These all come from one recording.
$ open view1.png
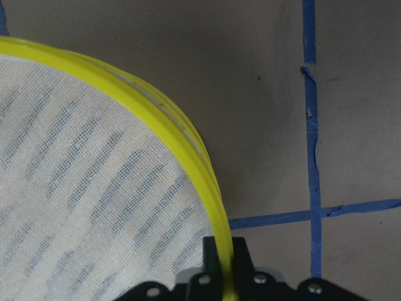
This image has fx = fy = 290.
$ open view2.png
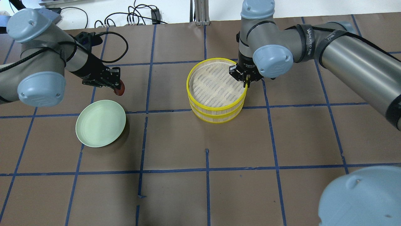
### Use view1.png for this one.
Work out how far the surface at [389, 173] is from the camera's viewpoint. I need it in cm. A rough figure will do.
approx. 26 cm

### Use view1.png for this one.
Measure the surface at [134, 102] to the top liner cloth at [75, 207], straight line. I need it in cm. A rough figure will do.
approx. 8 cm

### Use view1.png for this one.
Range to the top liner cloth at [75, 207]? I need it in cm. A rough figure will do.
approx. 16 cm

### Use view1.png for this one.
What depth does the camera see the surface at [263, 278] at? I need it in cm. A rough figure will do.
approx. 11 cm

